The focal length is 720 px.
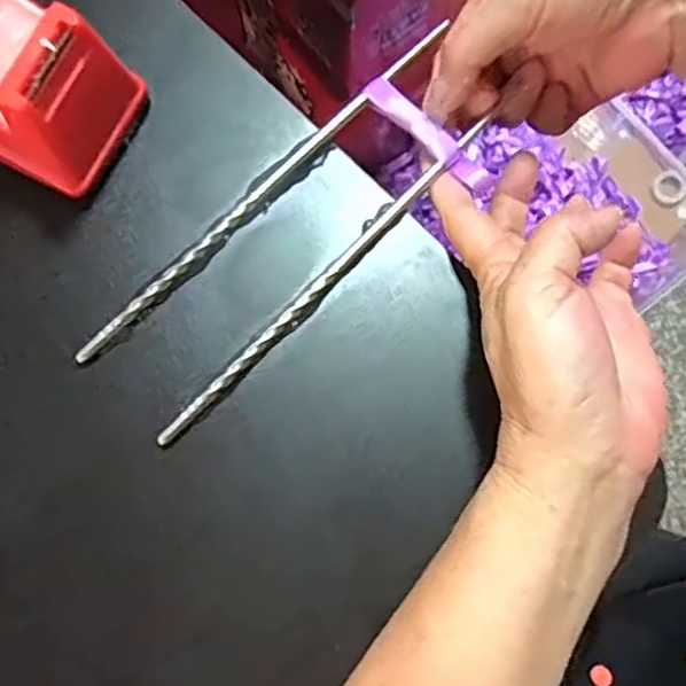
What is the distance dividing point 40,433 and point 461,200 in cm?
40.7

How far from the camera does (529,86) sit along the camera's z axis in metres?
0.335

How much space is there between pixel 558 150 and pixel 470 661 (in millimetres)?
666

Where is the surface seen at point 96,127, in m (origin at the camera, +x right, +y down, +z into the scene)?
(-0.104, -0.091, 0.307)

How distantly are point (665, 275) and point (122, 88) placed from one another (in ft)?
2.030

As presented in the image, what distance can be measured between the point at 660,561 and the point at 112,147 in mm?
413

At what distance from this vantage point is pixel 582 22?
0.917 feet

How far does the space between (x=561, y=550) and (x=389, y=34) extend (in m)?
0.428

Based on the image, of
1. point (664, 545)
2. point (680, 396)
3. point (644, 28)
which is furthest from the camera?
point (680, 396)

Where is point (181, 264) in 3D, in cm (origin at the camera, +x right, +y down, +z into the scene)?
(-6.9, -3.4, 31.1)

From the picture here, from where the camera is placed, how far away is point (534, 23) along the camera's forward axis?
0.923 feet

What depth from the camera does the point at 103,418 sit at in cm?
62.2

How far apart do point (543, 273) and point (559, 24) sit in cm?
10.3

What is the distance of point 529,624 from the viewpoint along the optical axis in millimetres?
240

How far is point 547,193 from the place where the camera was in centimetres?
77.7

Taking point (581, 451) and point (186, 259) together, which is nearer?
point (581, 451)

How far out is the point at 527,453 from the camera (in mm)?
251

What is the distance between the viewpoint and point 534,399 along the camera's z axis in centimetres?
24.7

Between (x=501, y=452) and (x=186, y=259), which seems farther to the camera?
(x=186, y=259)

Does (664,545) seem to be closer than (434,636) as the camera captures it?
No

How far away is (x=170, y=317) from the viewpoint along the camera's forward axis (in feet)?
2.231

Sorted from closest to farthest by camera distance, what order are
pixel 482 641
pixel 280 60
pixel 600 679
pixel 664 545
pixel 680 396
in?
1. pixel 482 641
2. pixel 600 679
3. pixel 664 545
4. pixel 280 60
5. pixel 680 396

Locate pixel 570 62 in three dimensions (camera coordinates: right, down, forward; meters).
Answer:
(0.104, -0.128, 0.331)
